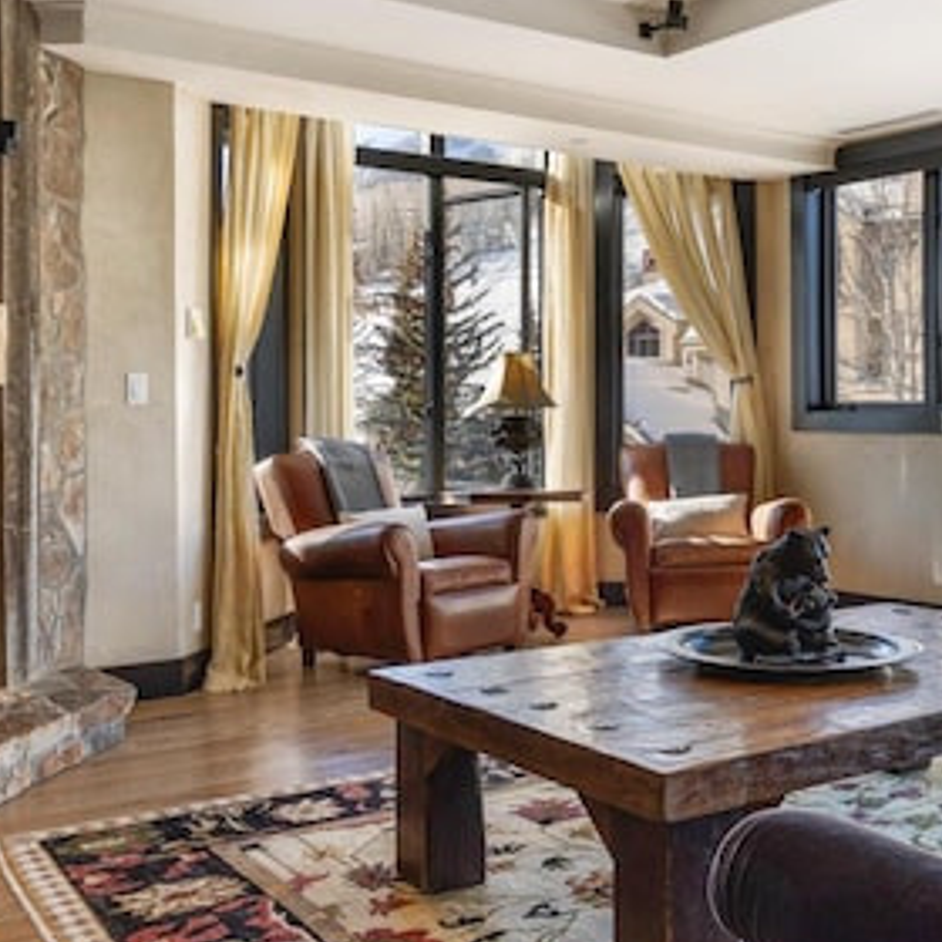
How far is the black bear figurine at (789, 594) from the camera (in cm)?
284.8
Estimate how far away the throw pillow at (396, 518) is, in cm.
525.6
